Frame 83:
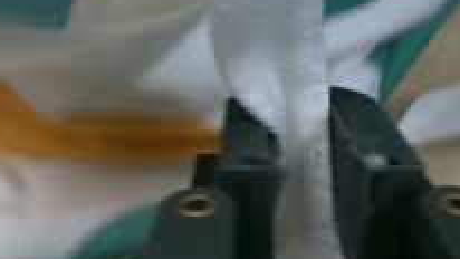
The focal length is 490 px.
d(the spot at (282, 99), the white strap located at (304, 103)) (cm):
0.4
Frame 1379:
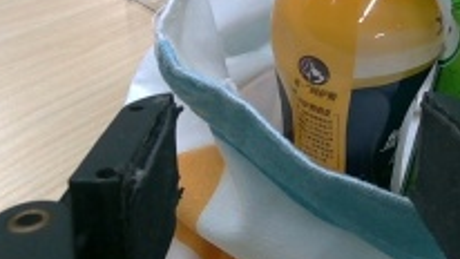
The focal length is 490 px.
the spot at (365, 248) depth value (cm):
15.5
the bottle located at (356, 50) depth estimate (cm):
15.0
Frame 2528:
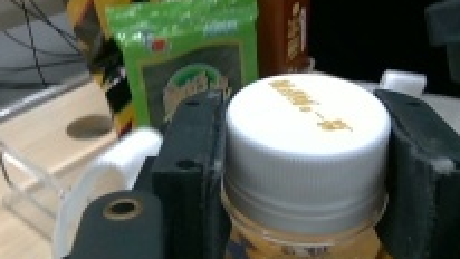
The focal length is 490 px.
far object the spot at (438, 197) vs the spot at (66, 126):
spot at (66, 126)
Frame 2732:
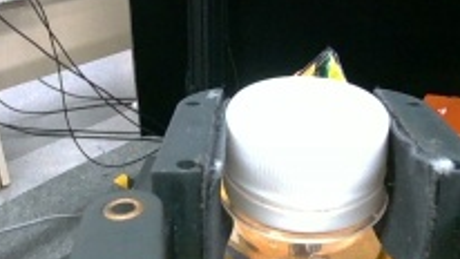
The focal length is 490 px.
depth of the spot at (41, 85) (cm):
214.9
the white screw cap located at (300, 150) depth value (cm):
7.5
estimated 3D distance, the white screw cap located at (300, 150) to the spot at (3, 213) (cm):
158.3
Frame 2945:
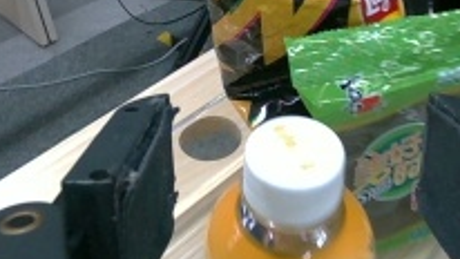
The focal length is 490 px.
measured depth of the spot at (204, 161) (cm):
37.1
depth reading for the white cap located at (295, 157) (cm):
13.0
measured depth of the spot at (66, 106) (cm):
139.1
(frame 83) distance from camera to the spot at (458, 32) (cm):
28.1
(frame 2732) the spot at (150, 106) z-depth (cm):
145.1
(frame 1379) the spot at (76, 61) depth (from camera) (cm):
37.7
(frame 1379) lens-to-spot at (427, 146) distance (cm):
9.4
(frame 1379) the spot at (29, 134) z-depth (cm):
31.2
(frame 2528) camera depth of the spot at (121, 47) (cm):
35.0
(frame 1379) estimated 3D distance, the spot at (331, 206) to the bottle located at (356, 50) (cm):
4.9
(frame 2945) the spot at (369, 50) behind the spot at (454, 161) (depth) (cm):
12.8
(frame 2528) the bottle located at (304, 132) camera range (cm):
7.5
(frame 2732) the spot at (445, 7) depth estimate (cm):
97.9
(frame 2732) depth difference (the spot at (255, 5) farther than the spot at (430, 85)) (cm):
21.1
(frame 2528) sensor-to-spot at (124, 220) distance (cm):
6.6
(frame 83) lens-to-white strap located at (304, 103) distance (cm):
9.5
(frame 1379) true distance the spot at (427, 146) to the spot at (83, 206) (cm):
6.4
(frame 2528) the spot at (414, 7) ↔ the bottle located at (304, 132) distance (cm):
114.4
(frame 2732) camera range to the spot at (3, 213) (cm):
148.7
